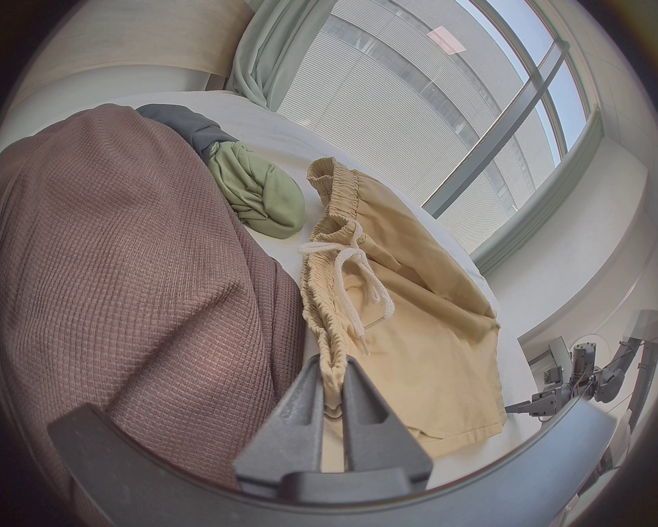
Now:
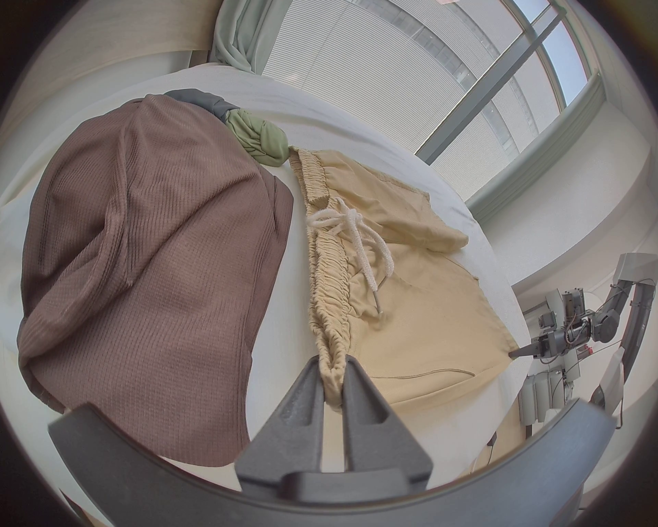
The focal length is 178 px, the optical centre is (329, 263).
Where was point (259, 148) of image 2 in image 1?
[258, 207]
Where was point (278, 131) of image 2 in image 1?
[291, 184]
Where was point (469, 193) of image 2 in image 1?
[471, 248]
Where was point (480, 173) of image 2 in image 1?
[482, 227]
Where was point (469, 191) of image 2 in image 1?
[471, 247]
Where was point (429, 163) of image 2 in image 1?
[435, 217]
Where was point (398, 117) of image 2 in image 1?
[406, 172]
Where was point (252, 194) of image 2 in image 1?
[230, 331]
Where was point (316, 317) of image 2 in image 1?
moved
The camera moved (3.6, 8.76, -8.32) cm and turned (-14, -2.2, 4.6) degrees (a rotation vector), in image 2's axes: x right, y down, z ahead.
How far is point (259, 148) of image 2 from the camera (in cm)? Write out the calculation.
Match in image 1: (258, 207)
Lens distortion: too large to triangulate
Estimated depth: about 22.6 cm
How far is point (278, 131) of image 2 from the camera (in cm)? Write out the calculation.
Match in image 1: (291, 184)
Lens distortion: too large to triangulate
Estimated depth: about 23.5 cm
